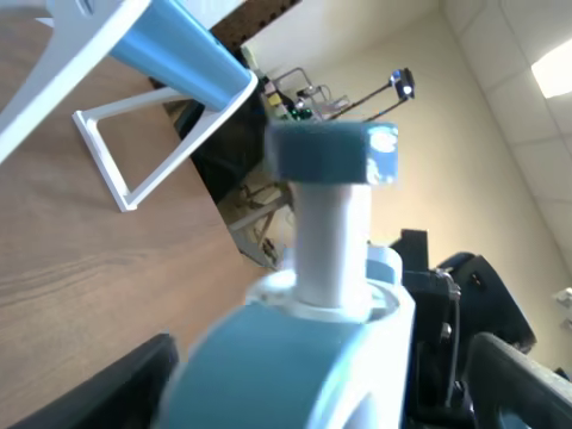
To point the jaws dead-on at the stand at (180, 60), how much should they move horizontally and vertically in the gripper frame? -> 16.4 cm to the left; 3.9 cm up
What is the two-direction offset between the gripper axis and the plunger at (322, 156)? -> 0.2 cm to the right; 5.7 cm up
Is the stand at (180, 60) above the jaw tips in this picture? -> yes
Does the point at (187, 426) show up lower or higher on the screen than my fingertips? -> lower
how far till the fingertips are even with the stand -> 35.6 cm
